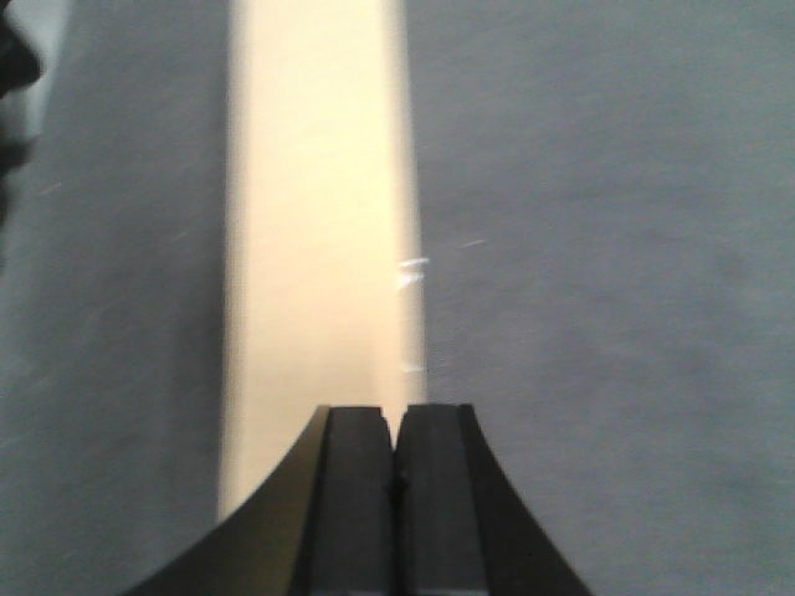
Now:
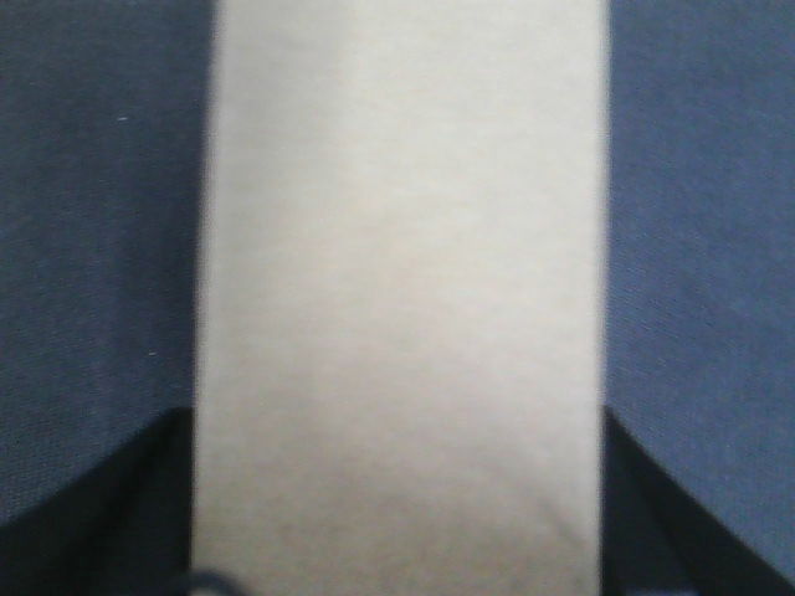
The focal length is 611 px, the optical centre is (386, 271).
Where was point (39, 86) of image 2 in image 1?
[125, 219]
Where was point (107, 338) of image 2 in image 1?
[161, 388]
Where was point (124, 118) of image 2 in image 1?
[181, 238]
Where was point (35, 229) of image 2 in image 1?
[116, 313]
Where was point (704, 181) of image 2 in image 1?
[587, 270]
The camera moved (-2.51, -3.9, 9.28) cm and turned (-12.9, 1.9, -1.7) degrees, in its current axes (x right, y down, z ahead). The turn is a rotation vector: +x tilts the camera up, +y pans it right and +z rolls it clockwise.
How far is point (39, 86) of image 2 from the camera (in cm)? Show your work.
In image 1: (125, 219)
Lens distortion: small
Corrected for the turn = (125, 219) rotated by (12.9, -1.9, 1.7) degrees = (91, 65)
Disparity in x = 91 − 39 = 52 px
Pixels from centre = 91 − 386 = -295 px
Depth = (focal length × move right − pixels from centre × move ahead) ÷ disparity = (611 × (-2.51) − (-295) × 9.28) ÷ 52 = (-1533.61 − (-2737.6)) ÷ 52 = 1203.99 ÷ 52 = 23.2 cm
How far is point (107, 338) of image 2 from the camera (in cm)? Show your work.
In image 1: (161, 388)
Lens distortion: small
Corrected for the turn = (161, 388) rotated by (12.9, -1.9, 1.7) degrees = (140, 243)
Disparity in y = 243 − 338 = -95 px
Pixels from centre = 243 − 271 = -28 px
Depth = (focal length × move down − pixels from centre × move ahead) ÷ disparity = (611 × (-3.9) − (-28) × 9.28) ÷ (-95) = (-2382.9 − (-259.84)) ÷ (-95) = -2123.06 ÷ (-95) = 22.3 cm
